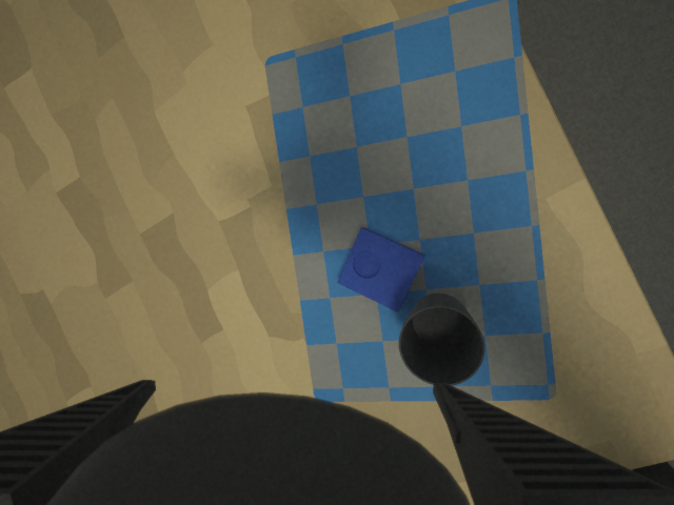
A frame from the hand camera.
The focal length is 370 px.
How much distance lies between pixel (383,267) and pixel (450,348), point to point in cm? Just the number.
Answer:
9.9
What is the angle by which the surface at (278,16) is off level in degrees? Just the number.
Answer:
0
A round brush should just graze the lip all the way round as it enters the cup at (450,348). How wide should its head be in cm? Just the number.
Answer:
6.2
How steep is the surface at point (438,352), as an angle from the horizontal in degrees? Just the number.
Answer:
85
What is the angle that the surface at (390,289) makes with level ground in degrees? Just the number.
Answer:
0
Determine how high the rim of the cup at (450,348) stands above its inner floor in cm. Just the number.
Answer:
7.1
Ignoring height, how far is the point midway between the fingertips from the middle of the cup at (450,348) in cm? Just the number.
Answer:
6.8
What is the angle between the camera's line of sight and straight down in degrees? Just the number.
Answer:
16
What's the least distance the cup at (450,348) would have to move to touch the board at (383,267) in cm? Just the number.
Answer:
1.1
